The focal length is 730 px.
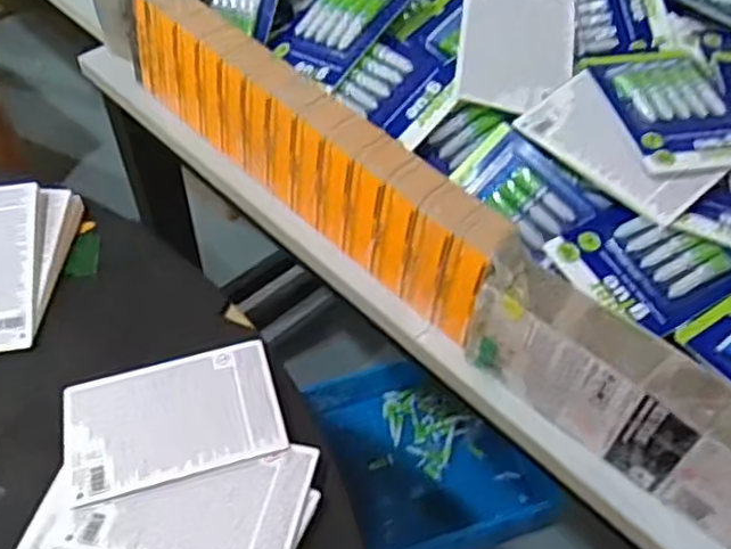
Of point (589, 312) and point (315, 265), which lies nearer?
point (589, 312)

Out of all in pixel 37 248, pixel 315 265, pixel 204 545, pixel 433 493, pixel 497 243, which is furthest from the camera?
pixel 433 493

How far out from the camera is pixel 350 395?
4.826 feet

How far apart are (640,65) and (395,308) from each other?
0.33 metres

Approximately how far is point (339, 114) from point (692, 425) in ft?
1.28

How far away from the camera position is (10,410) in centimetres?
59.1

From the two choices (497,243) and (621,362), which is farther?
(497,243)

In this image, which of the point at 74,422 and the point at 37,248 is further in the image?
the point at 37,248

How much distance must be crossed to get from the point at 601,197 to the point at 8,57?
2164 mm

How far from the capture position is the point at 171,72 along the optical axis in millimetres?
801

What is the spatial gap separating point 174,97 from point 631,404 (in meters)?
0.57

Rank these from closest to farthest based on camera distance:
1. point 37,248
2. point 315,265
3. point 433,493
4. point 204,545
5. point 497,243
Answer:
point 204,545 → point 497,243 → point 37,248 → point 315,265 → point 433,493

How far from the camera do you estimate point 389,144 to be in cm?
64.6

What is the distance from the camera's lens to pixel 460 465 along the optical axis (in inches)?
55.01

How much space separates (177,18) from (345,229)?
290 mm

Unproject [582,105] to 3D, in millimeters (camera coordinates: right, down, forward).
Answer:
(200, -155, 678)

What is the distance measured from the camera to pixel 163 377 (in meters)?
0.61

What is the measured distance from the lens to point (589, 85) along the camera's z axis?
0.69m

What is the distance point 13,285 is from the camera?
2.110 ft

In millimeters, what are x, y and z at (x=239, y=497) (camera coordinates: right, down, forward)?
(-94, 167, 540)

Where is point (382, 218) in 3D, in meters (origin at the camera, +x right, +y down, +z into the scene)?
(0.014, -0.049, 0.641)

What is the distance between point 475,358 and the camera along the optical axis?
24.95 inches

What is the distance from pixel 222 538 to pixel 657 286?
39.3cm
